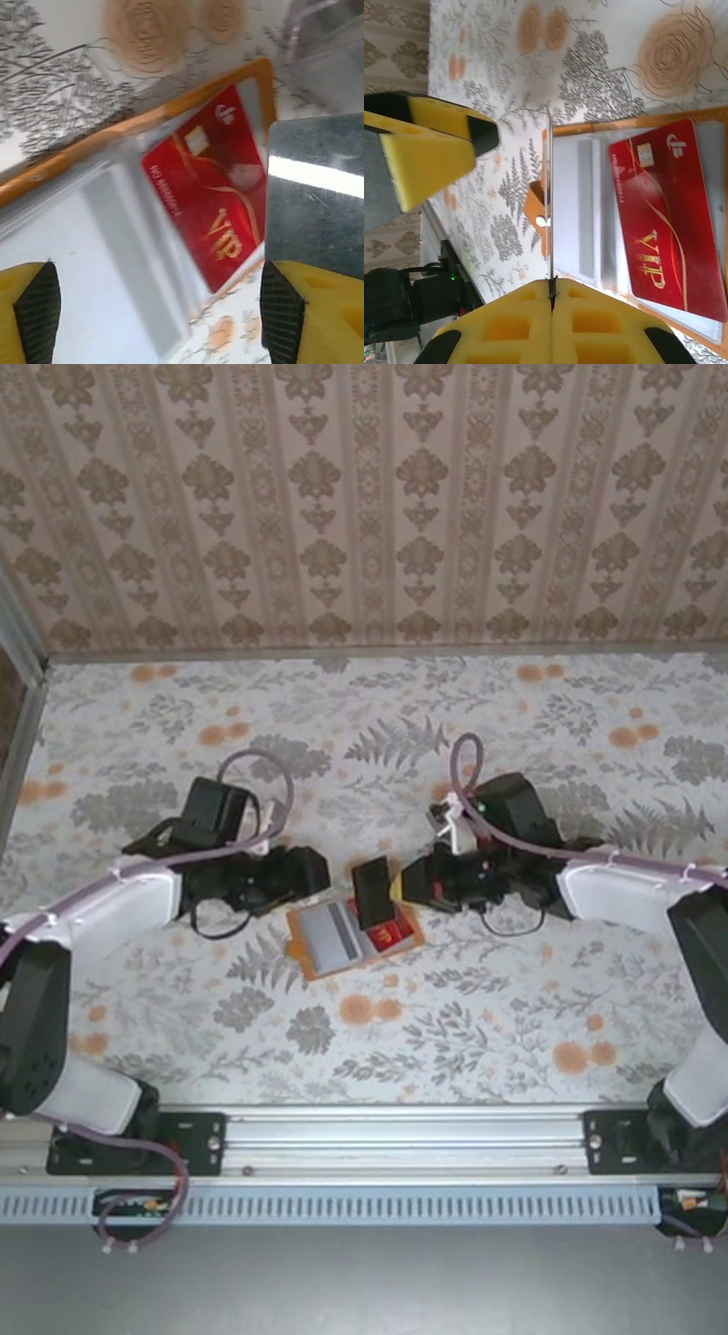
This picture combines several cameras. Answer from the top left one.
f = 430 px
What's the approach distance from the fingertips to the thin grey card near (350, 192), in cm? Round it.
5 cm or so.
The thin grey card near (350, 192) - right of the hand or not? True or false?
True.
